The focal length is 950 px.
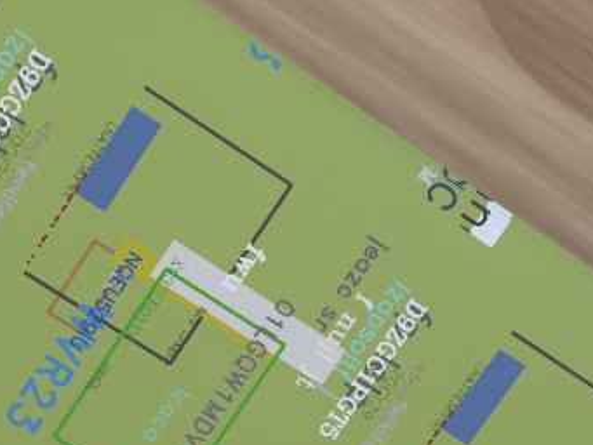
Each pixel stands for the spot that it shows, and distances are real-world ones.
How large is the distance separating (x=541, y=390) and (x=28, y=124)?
8.8 centimetres

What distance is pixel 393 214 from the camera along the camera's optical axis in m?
0.143

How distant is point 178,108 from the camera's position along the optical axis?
0.455 ft

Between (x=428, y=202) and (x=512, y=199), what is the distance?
2.9cm

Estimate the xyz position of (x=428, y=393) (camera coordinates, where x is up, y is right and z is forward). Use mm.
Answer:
(-27, 21, 148)

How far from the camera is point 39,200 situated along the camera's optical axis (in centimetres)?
14.0

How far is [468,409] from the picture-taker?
0.487 feet

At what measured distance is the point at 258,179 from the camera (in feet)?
0.463

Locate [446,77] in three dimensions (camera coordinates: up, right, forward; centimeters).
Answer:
(2.5, 2.6, 16.2)

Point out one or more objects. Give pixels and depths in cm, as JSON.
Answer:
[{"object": "book", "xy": [219, 339], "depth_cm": 14.5}]

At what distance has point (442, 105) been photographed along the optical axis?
0.534ft

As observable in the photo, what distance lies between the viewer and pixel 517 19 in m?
0.161

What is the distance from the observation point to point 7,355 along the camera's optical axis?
144mm
